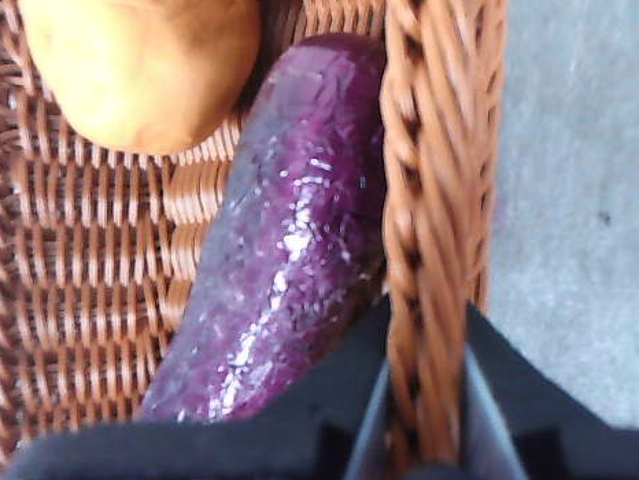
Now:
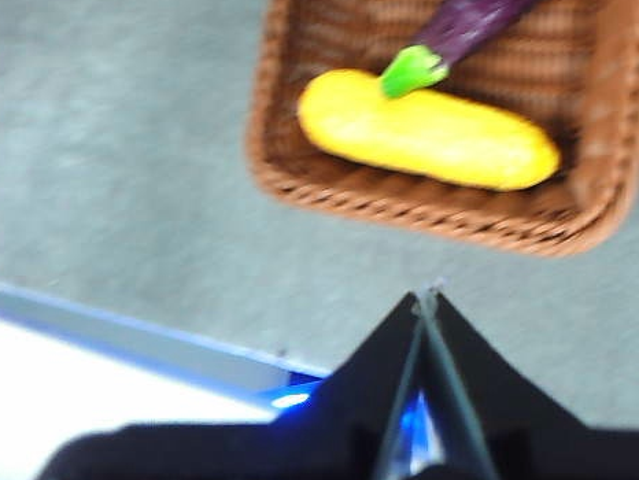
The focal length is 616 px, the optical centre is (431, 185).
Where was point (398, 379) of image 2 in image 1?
on the gripper
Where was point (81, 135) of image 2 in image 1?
out of view
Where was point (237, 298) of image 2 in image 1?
out of view
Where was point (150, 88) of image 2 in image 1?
out of view
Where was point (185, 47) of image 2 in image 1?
hidden
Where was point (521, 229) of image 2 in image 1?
out of view
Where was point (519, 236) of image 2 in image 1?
out of view
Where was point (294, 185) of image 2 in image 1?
out of view
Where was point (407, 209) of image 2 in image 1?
out of view
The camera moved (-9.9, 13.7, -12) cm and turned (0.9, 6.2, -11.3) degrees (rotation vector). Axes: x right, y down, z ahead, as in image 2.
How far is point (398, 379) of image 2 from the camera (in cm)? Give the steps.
In image 1: it moves with the camera, so can't triangulate
Depth: about 9.0 cm
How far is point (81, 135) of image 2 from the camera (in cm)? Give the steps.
In image 1: out of view, so can't triangulate
Depth: about 43.4 cm
